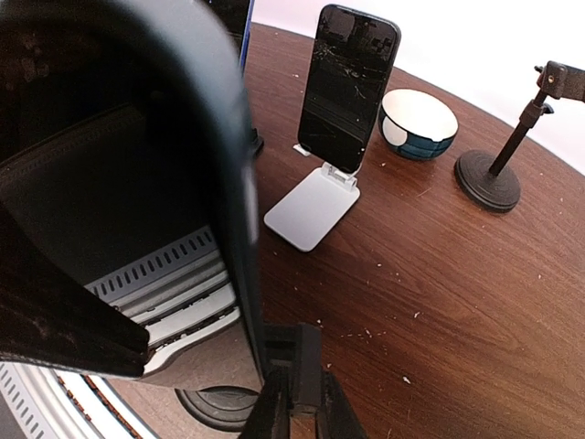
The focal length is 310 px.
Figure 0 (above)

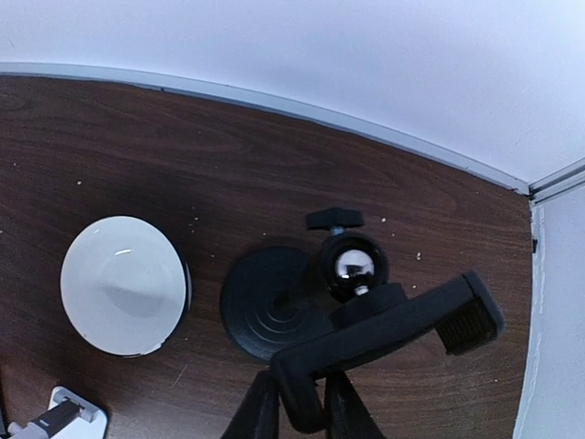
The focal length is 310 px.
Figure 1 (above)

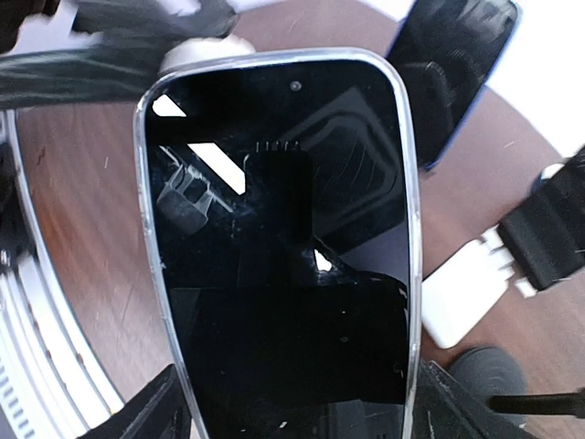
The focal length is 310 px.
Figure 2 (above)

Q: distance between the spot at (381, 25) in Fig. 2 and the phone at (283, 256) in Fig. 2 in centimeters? 59.9 cm
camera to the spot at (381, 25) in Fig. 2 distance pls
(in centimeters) 50.6 cm
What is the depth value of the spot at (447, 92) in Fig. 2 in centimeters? 18.1 cm
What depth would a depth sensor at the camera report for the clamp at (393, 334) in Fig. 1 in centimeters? 8.1 cm
